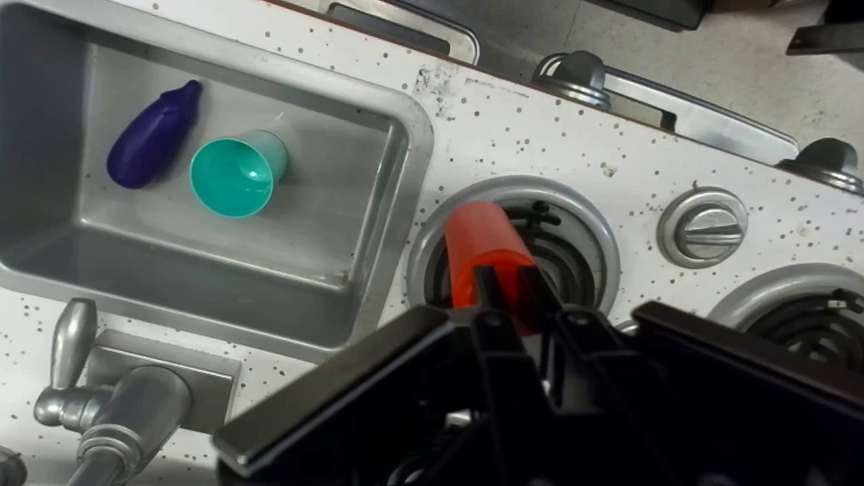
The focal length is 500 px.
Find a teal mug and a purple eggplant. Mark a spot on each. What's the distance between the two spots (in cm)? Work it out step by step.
Teal mug: pixel (236, 176), depth ≈ 32.7 cm
Purple eggplant: pixel (152, 142), depth ≈ 33.5 cm
Gap across the image ≈ 6.4 cm
Depth gap = 33.5 - 32.7 = 0.8 cm
Total distance = √(gap across the image² + depth gap²) = √(6.4² + 0.8²) = 6.4 cm
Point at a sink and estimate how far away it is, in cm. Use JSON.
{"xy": [317, 203], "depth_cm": 36.6}
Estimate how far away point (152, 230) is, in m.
0.372
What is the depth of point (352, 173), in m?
0.357
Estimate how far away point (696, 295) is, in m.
0.316
